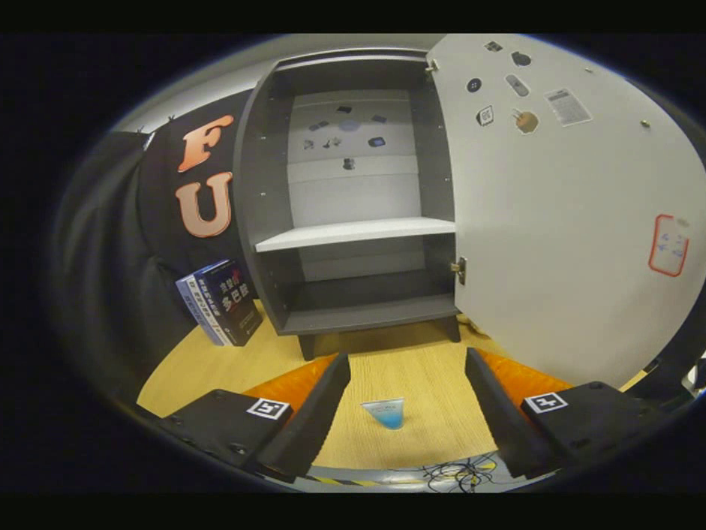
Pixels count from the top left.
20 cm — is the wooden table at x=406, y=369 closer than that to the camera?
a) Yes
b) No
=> b
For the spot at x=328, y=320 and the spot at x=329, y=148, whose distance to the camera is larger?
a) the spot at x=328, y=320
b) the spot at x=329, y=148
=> b
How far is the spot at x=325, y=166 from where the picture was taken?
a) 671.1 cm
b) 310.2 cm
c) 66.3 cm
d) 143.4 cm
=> c
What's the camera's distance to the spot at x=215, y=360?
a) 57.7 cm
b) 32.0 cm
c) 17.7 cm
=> a
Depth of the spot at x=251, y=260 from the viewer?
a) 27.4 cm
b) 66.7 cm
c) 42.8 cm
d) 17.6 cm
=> c
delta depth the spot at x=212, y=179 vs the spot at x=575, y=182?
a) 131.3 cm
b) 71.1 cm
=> b
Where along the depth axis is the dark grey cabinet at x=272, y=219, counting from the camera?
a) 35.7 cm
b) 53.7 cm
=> b
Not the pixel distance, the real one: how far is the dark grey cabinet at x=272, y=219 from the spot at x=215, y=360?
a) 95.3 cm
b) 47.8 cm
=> b
